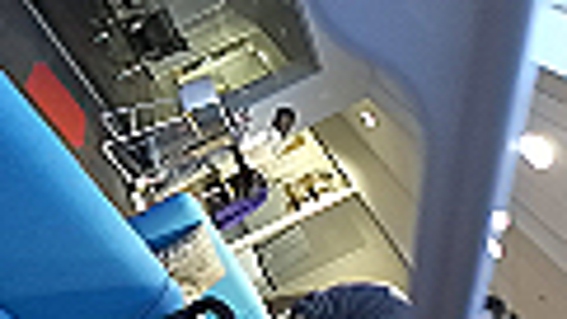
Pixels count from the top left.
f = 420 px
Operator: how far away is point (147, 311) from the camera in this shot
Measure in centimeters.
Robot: That's 116.6cm.
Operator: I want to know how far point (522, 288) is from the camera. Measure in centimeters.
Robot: It's 397.9cm away.
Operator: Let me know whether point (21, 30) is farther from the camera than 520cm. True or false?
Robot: false
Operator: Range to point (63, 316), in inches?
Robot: I'd say 41.2in.
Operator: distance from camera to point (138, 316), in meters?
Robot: It's 1.155m away.
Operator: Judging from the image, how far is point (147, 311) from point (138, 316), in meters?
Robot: roughly 0.027m
